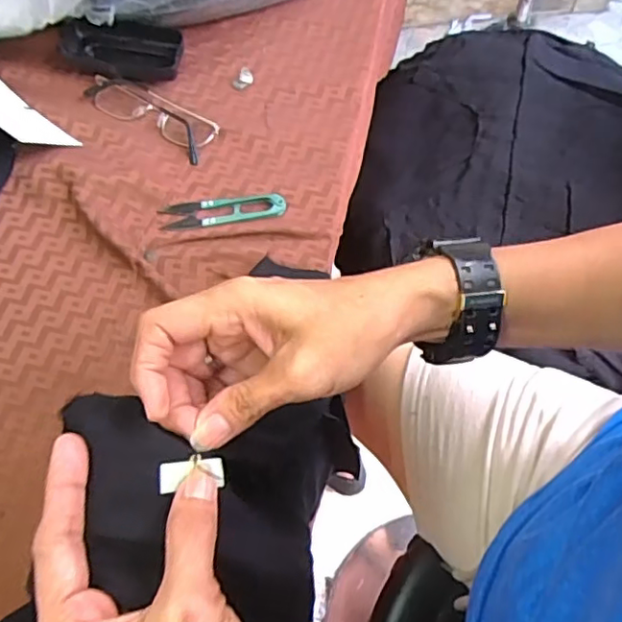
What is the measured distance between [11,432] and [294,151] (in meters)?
0.314

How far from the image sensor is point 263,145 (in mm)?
521

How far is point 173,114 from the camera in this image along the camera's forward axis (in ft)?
1.713

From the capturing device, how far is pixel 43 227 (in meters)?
0.484

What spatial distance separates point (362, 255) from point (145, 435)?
389mm

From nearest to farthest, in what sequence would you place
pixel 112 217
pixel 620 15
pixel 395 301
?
pixel 395 301 < pixel 112 217 < pixel 620 15

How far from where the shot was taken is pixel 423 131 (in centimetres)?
67.5

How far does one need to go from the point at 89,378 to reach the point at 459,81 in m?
0.517

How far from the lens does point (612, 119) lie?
64.7 centimetres

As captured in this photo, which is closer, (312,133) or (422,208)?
(312,133)

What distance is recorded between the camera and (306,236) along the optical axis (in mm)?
481

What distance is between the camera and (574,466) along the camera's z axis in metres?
0.451

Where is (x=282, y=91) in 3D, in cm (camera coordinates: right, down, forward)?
(-2.6, -20.3, 54.8)

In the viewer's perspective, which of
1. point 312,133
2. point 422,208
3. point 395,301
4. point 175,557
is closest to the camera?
point 175,557

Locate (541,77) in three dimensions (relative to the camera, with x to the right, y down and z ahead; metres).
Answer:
(0.263, -0.267, 0.673)

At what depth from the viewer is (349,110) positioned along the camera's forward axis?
53.9cm

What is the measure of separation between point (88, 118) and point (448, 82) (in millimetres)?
400

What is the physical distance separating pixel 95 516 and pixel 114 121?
385 millimetres

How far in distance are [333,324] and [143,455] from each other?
0.345 feet

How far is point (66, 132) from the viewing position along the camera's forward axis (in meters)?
0.528

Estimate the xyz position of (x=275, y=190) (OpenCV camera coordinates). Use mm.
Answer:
(-30, -102, 501)

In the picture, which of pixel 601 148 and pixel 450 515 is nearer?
pixel 450 515
